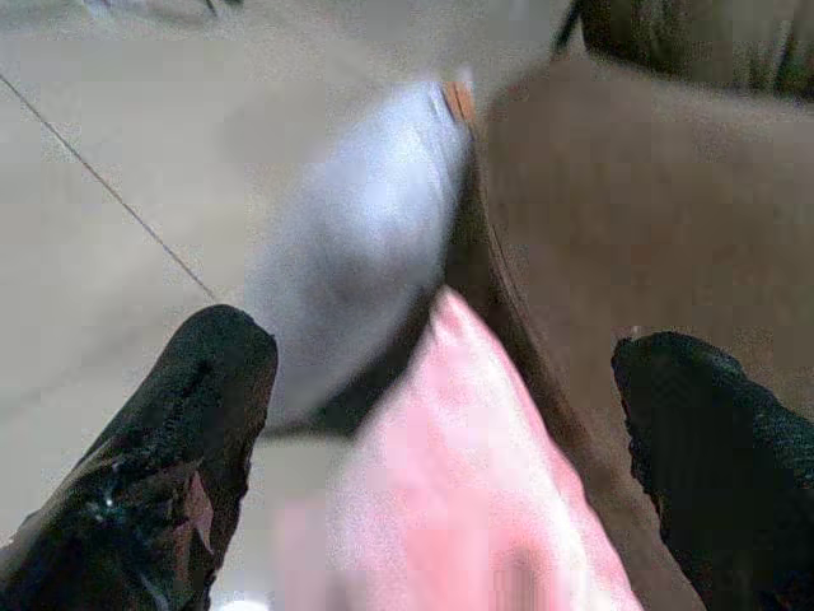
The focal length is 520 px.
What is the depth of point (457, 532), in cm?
24.3
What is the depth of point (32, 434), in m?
0.538
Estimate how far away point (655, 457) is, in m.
0.088
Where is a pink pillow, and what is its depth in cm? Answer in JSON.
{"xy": [472, 498], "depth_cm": 24.7}
